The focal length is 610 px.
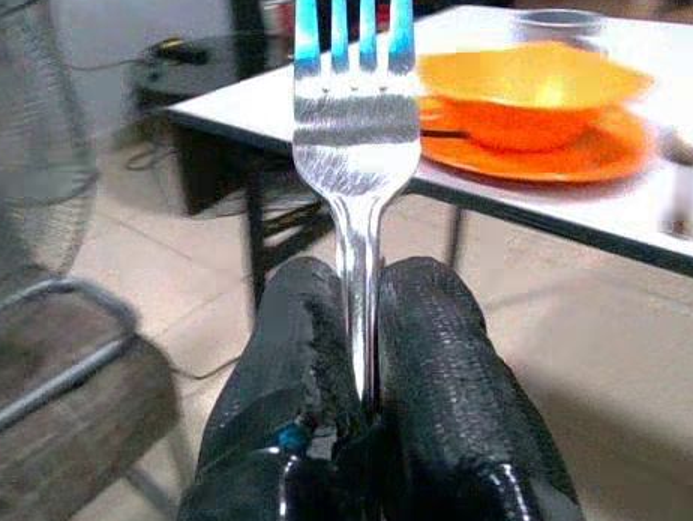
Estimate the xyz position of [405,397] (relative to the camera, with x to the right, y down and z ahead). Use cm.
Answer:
(0.6, 1.5, 6.7)

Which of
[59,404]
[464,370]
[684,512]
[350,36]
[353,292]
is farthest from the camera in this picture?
[684,512]

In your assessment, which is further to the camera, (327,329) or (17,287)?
(17,287)

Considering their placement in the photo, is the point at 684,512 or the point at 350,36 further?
the point at 684,512

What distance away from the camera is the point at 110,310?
75.0 centimetres

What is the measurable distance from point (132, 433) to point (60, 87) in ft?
1.302

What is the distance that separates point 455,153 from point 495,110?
0.049m

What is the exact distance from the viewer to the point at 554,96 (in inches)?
21.34

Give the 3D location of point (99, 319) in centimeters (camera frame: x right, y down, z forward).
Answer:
(-30.5, 7.2, 73.6)

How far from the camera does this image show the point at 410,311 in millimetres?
78

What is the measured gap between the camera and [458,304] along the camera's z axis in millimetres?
79

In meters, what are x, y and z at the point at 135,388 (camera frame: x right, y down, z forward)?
(-0.245, 0.148, 0.698)

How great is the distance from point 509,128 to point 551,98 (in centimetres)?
9.9

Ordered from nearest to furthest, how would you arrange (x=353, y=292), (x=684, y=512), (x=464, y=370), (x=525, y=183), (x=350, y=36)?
(x=464, y=370)
(x=353, y=292)
(x=350, y=36)
(x=525, y=183)
(x=684, y=512)

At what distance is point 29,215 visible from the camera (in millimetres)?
630

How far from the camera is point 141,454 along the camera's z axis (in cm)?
73.5

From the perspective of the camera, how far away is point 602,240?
1.385 ft

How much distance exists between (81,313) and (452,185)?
0.509 meters

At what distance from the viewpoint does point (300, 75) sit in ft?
0.414

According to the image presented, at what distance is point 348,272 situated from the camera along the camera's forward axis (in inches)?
4.20

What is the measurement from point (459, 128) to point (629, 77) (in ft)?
0.457

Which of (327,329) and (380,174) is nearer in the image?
(327,329)
